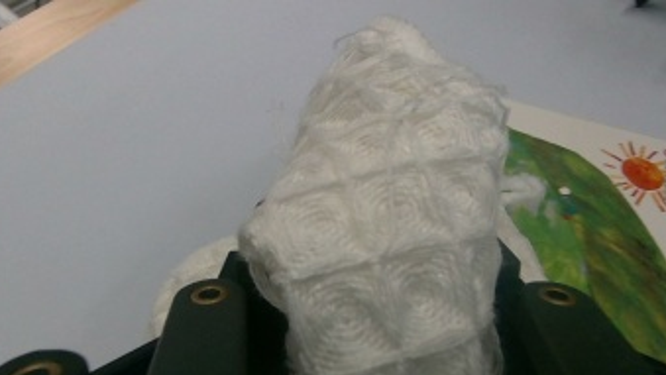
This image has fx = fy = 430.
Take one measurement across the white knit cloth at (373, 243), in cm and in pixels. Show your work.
Real size ≈ 4.9 cm
Endpoints: (240, 243), (496, 243)
Size in pixels = 496 - 240 = 256 px
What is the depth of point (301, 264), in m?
0.074
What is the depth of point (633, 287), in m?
0.205
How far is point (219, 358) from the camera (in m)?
0.061
